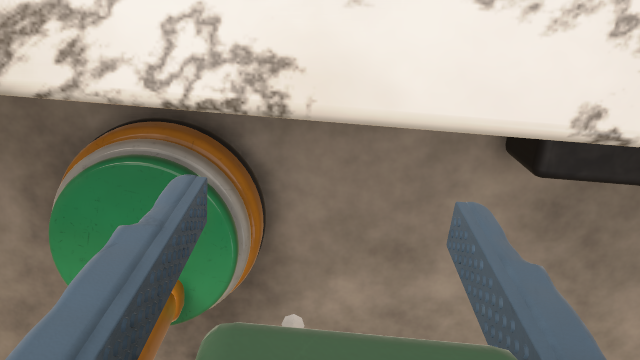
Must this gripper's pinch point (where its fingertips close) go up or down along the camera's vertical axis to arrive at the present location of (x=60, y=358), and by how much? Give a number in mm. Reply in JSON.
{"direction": "down", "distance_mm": 19}

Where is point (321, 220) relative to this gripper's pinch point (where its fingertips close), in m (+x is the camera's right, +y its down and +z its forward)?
(0.000, 0.080, 0.966)

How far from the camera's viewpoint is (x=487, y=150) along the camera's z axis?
1.076 m

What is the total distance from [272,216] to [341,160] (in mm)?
201

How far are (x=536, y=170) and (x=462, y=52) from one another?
0.728 m

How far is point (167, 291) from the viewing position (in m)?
0.126

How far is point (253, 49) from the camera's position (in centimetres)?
25.7

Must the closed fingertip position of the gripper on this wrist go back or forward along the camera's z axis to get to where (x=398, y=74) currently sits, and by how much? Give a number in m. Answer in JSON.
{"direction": "forward", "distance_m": 0.092}

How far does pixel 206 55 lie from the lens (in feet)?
0.846

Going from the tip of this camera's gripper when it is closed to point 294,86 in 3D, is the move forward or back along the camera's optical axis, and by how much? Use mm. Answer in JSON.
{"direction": "forward", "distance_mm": 94}

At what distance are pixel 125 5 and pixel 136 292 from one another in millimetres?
191

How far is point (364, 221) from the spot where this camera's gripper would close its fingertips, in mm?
974

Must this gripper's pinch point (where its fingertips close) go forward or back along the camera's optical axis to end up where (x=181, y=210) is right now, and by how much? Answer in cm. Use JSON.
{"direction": "back", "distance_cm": 2.8}

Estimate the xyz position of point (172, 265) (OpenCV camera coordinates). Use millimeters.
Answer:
(-38, 22, 131)

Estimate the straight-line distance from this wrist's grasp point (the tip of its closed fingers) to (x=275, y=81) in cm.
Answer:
11.5

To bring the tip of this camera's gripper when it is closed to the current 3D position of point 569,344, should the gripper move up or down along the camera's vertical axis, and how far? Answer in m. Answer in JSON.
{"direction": "down", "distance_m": 0.022}

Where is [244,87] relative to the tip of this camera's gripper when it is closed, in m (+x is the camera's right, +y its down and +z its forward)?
(-0.042, -0.059, 0.095)

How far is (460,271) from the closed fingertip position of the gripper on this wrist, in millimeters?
46

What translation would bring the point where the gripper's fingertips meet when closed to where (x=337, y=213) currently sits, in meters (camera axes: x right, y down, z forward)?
(0.036, 0.064, 0.960)

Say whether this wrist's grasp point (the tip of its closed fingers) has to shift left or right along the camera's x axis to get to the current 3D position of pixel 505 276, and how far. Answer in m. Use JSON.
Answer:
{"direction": "right", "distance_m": 0.042}
